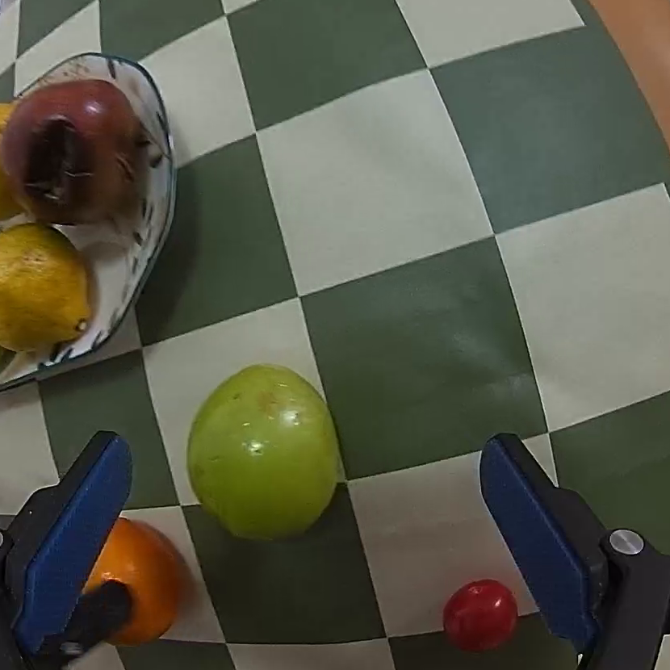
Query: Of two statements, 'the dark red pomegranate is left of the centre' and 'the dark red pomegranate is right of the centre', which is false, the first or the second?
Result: the second
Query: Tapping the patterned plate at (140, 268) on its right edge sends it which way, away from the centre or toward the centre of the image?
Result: away from the centre
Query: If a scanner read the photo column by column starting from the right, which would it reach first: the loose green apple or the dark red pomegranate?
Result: the loose green apple
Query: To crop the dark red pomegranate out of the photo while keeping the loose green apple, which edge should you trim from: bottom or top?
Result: top
